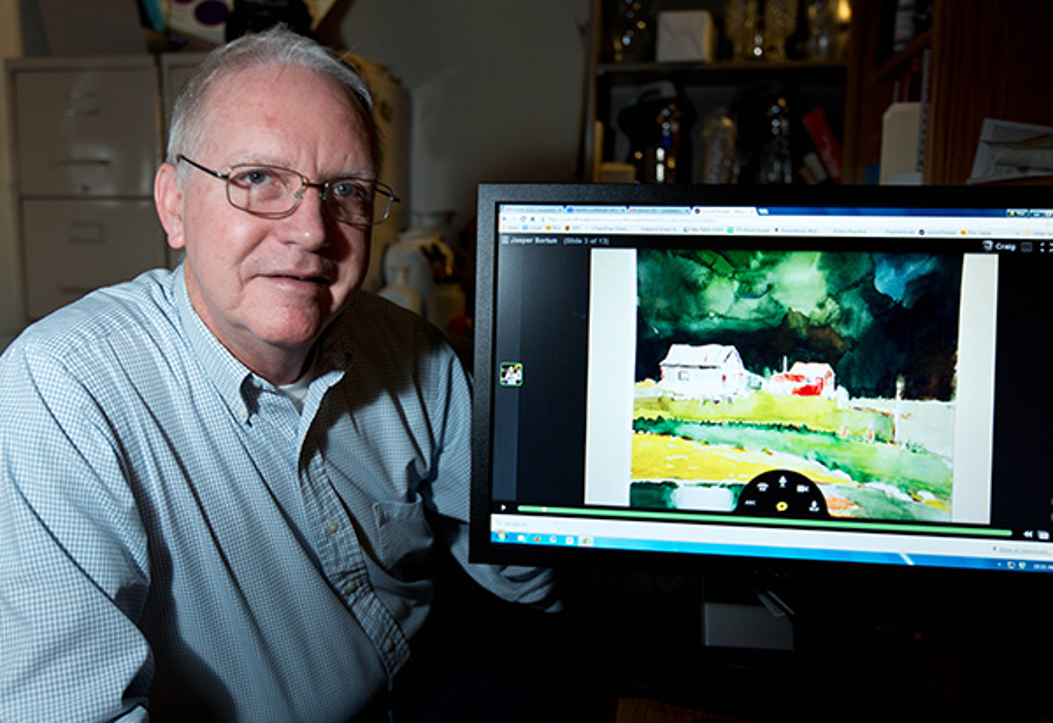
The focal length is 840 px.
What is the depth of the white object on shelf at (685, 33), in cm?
229.9
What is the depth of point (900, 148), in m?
1.428
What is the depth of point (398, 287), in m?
2.424
